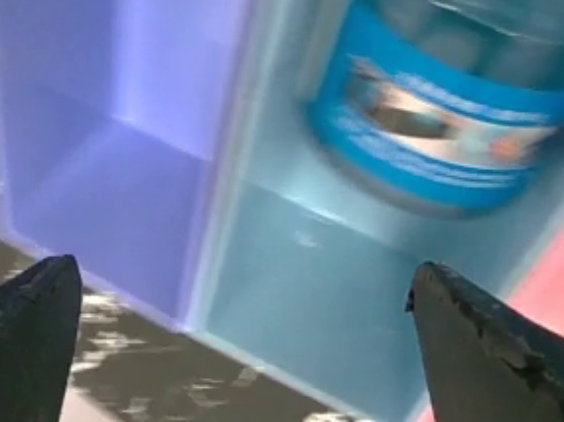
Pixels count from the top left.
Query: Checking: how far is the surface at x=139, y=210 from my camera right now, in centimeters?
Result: about 27 cm
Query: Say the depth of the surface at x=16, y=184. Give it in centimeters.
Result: about 24 cm
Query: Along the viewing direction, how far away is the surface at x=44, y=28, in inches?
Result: about 9 in
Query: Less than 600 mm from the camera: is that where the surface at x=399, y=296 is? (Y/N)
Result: Y
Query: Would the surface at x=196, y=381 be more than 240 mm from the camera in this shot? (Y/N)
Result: Y
